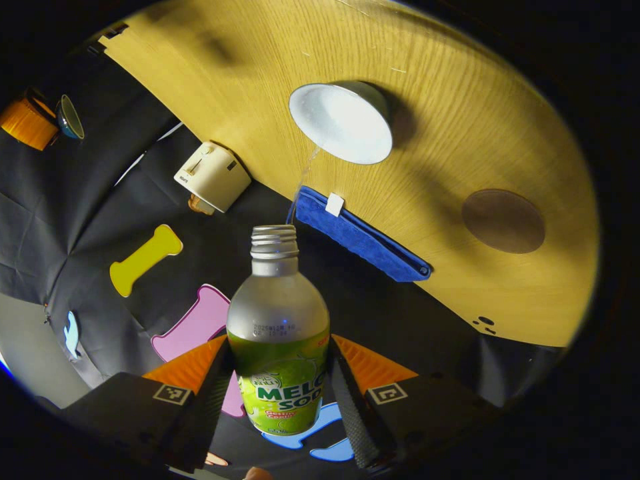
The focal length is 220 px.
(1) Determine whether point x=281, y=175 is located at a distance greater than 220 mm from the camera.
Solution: yes
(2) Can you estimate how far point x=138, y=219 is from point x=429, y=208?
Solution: roughly 757 mm
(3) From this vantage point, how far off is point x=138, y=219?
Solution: roughly 490 mm
